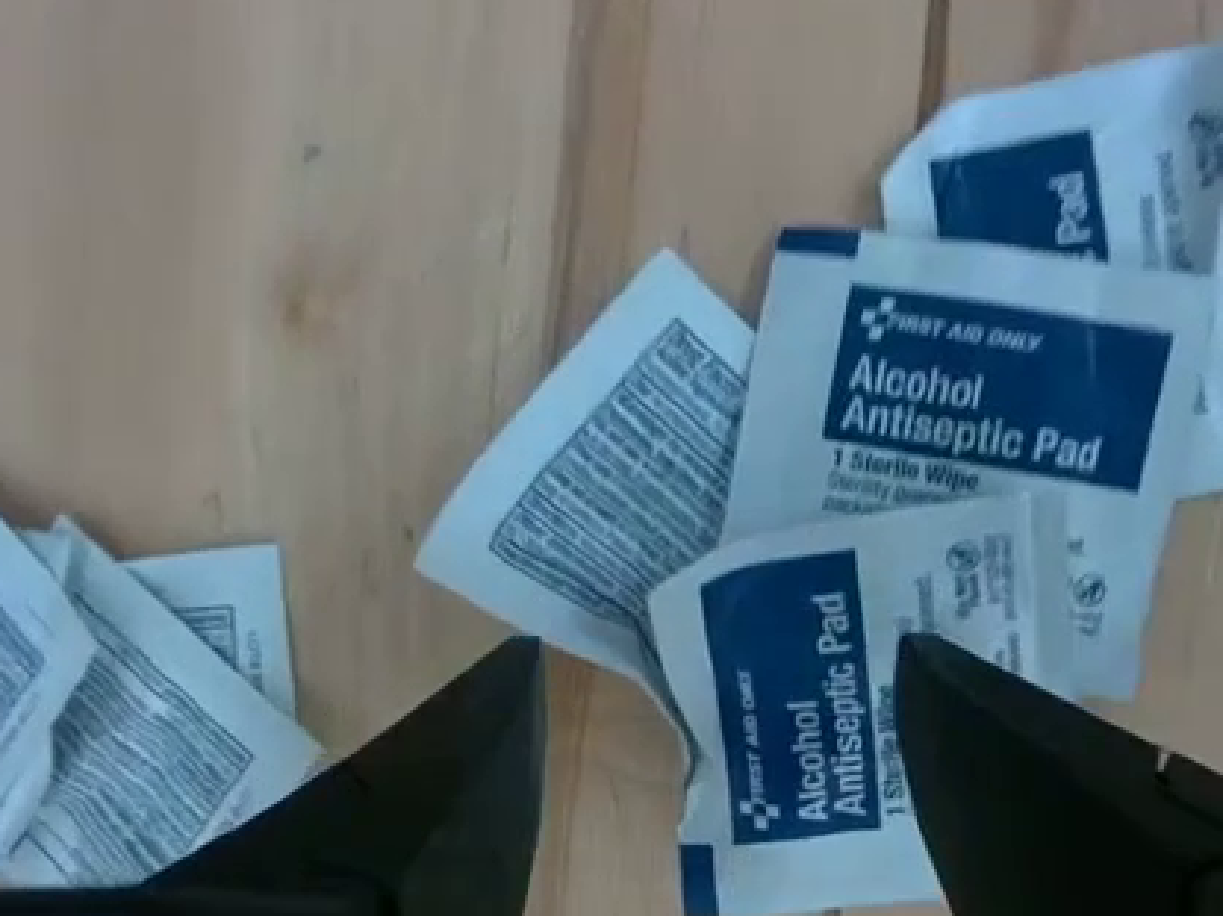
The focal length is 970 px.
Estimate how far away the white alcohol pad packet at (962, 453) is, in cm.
11.3
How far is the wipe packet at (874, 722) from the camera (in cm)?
12.3
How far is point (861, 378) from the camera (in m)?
0.114
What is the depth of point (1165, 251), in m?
0.110
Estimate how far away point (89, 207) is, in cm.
13.2
